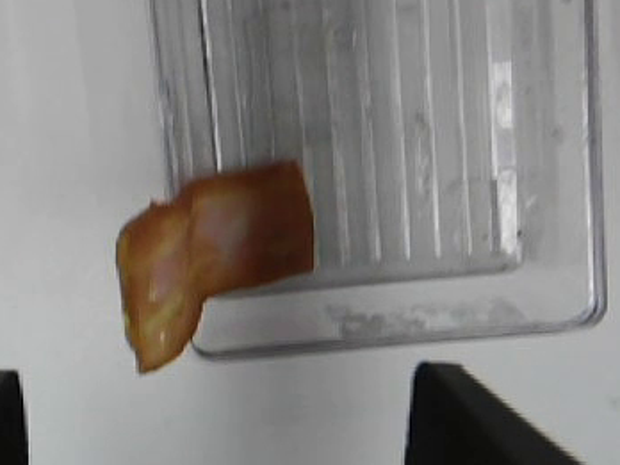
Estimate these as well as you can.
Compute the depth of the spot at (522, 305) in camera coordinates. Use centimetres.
The depth is 33.8 centimetres.
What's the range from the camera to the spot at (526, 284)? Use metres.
Roughly 0.337 metres from the viewpoint.
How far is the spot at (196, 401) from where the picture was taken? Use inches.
Depth: 12.8 inches.
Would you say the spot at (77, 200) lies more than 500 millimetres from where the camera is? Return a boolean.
False
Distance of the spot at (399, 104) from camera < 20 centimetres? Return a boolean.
False
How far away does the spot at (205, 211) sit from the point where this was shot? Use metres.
0.303 metres.
